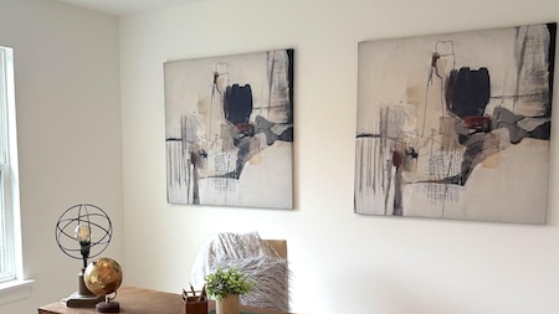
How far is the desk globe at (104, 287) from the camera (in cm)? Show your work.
Edge pixels: (103, 257), (104, 313)
Physical size ~ 24.0 cm
Size in pixels = sqrt((104 - 103)**2 + (313 - 257)**2) = 56 px
Focal length ~ 590 px
Depth = focal length * physical size / size in pixels = 590 * 24.0 / 56 = 252.9 cm
